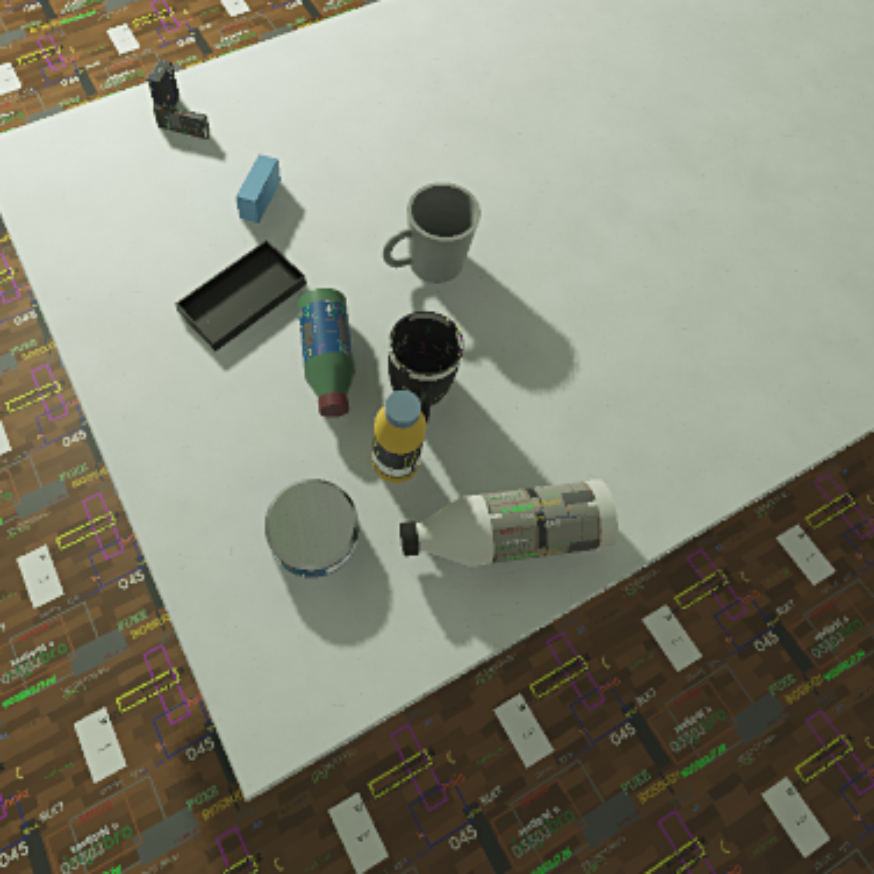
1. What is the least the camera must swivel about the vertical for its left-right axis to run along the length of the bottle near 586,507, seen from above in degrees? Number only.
10
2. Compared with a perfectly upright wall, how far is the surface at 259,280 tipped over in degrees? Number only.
90
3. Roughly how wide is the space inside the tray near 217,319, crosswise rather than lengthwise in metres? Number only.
0.062
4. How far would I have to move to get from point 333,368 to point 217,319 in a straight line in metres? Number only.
0.158
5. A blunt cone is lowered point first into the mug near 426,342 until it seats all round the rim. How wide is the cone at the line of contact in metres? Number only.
0.066
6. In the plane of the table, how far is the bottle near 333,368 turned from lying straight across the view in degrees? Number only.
81
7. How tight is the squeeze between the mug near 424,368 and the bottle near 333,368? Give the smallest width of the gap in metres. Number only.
0.033
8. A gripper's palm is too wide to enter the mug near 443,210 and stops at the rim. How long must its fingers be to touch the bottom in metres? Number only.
0.079
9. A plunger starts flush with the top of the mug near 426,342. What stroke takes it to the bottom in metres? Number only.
0.076
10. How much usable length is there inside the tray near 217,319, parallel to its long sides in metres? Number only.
0.122
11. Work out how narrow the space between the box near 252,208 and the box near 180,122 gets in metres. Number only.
0.089
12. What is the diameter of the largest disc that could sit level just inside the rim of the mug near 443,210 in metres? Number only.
0.067
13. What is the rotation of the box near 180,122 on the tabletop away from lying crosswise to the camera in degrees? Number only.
15
